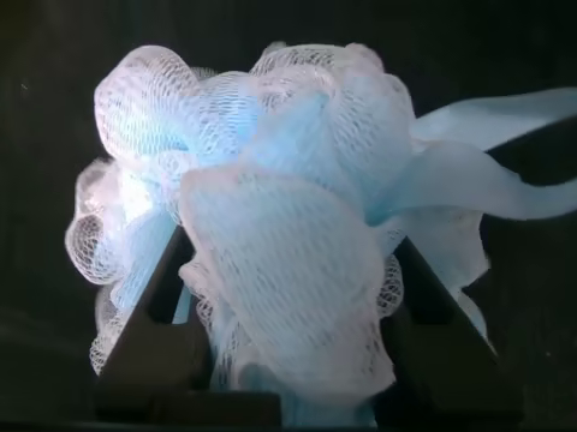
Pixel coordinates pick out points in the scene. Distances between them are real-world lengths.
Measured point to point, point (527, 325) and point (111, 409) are 17.9 centimetres apart.
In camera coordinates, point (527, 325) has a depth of 18.1 centimetres.
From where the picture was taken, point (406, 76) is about 14.2 centimetres away.
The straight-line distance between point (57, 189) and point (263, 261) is 13.2 centimetres.
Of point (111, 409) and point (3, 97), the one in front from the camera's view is point (111, 409).
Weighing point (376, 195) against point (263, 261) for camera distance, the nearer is point (263, 261).
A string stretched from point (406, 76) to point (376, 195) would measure 6.8 centimetres.
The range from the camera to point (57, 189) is 16.2 centimetres.
